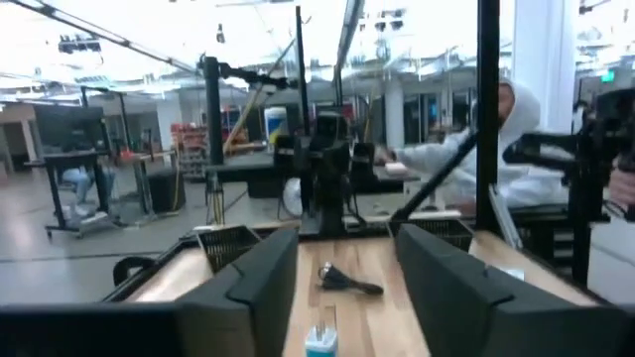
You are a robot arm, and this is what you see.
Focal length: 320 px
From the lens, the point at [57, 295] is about 197.1 cm away.
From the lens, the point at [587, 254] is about 66.2 cm away.
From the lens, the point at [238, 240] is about 68.3 cm away.
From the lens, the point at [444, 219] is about 61.6 cm away.
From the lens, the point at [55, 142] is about 298.1 cm away.
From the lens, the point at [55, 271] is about 232.9 cm away.
